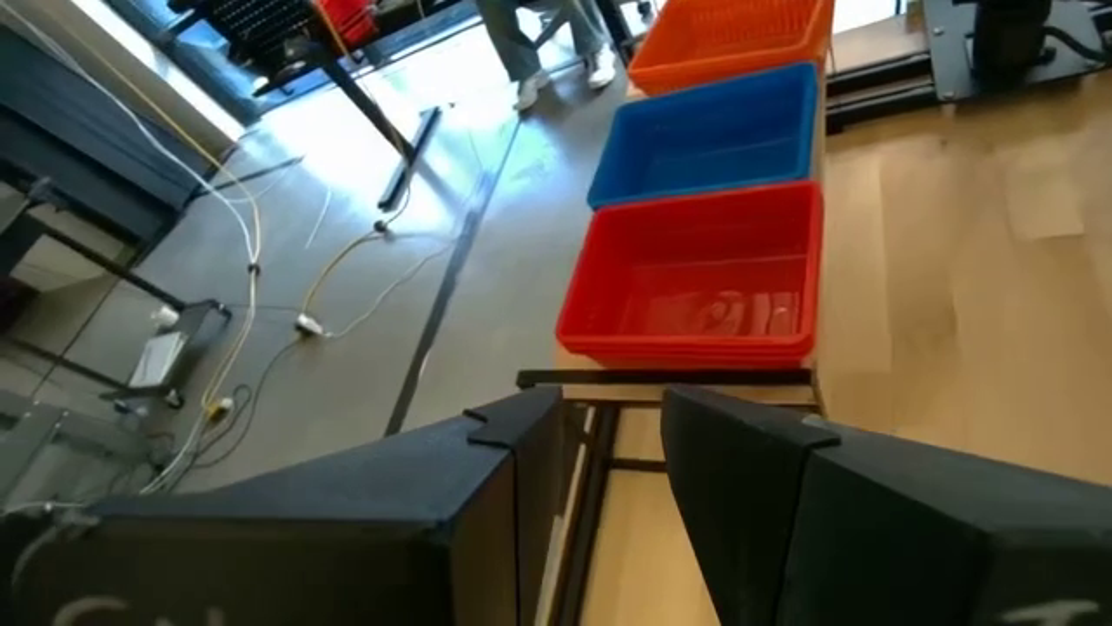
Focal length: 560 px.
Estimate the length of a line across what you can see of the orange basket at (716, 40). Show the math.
Actual size: about 16.0 cm
Edge pixels: (642, 47), (826, 47)
Size in the image = 826 - 642 = 184 px
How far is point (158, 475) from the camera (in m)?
2.478
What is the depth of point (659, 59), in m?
0.530
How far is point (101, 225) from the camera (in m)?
3.882
